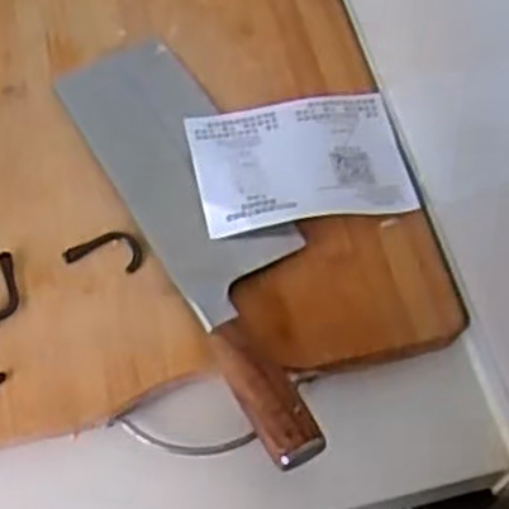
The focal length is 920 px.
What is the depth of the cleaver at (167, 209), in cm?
57.9
